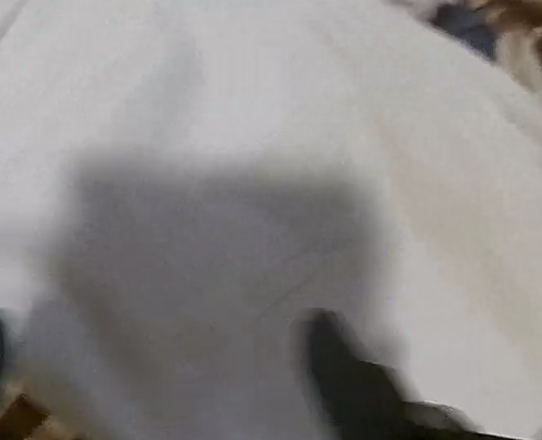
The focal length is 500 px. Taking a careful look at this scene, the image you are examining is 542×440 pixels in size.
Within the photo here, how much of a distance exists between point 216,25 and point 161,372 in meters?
0.144

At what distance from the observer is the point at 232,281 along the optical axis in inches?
7.45

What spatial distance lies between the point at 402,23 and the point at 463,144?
0.212 feet

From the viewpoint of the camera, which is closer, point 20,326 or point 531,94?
point 20,326

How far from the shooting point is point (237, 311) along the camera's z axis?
7.43 inches

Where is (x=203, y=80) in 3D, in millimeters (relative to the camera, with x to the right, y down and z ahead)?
(-26, -57, 197)

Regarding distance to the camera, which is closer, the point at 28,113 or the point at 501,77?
the point at 28,113

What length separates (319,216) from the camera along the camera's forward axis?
7.89 inches

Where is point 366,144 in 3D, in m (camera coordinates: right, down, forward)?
(0.042, -0.031, 0.210)

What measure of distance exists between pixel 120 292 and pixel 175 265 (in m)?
0.023

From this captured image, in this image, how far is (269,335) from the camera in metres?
0.191

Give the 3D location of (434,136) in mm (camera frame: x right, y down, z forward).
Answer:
(77, -36, 220)

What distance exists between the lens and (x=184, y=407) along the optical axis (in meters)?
0.181

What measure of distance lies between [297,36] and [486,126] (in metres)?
0.102

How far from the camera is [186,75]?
19.6cm

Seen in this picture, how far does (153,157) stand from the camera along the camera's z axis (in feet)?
0.616

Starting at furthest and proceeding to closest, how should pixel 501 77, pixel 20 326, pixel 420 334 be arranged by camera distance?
1. pixel 501 77
2. pixel 420 334
3. pixel 20 326

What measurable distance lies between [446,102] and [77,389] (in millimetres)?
204

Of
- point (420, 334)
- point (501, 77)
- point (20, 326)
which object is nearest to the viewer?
point (20, 326)

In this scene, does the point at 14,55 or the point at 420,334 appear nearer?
the point at 14,55

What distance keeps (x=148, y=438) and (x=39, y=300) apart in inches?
2.72

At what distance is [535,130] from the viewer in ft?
0.767

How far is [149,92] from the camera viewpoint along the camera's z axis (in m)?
0.191
